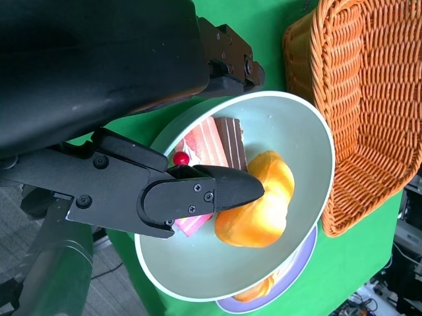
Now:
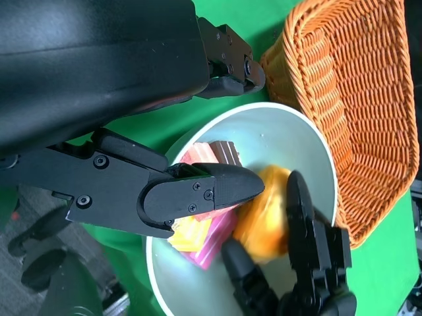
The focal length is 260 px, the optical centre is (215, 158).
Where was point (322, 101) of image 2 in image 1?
[339, 86]
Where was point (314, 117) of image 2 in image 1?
[325, 110]
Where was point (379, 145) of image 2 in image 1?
[386, 141]
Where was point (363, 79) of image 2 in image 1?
[389, 71]
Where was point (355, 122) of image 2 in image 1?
[367, 113]
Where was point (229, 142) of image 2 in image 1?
[234, 119]
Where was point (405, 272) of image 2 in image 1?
[377, 257]
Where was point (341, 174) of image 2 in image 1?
[340, 163]
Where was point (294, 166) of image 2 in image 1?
[294, 153]
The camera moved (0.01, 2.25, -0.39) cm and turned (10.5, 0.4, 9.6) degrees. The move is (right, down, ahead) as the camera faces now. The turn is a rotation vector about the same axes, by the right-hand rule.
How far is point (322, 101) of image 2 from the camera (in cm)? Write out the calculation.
Match in image 1: (339, 86)
Lens distortion: small
Corrected for the turn = (339, 86) rotated by (-10.5, -0.4, -9.6) degrees = (323, 117)
Disparity in y = 117 - 101 = 16 px
Pixels from centre = 117 - 158 = -41 px
Depth = (focal length * move down - pixels from centre * move ahead) / disparity = (260 * 2.25 - (-41) * (-0.39)) / 16 = (585 - 15.99) / 16 = 569.01 / 16 = 35.6 cm
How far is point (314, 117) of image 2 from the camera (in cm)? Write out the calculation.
Match in image 1: (325, 110)
Lens distortion: small
Corrected for the turn = (325, 110) rotated by (-10.5, -0.4, -9.6) degrees = (315, 141)
Disparity in y = 141 - 117 = 24 px
Pixels from centre = 141 - 158 = -17 px
Depth = (focal length * move down - pixels from centre * move ahead) / disparity = (260 * 2.25 - (-17) * (-0.39)) / 24 = (585 - 6.63) / 24 = 578.37 / 24 = 24.1 cm
